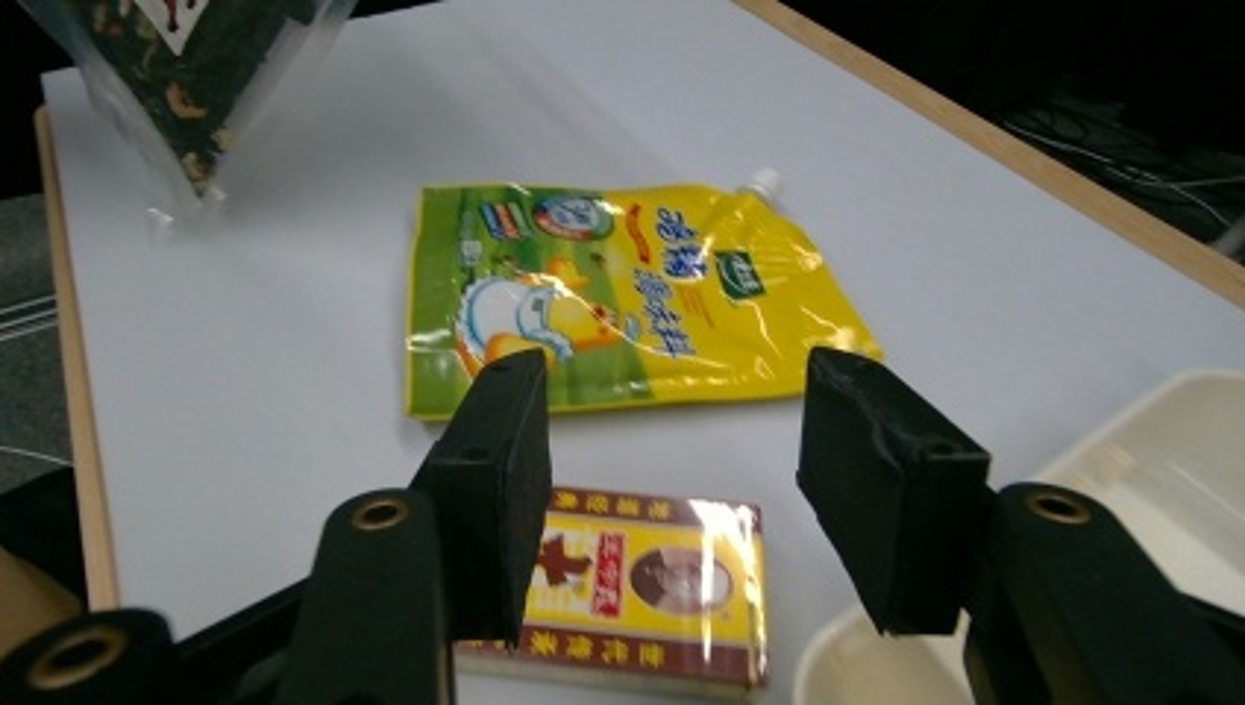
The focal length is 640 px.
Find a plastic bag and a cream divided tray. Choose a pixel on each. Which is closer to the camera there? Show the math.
Plastic bag: pixel (668, 286), depth ≈ 31.3 cm
Cream divided tray: pixel (1155, 465), depth ≈ 25.7 cm
Depths: 25.7 < 31.3
Closer to the camera: cream divided tray
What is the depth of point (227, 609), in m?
0.216
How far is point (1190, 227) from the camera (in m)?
1.460
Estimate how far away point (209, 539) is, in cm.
23.2
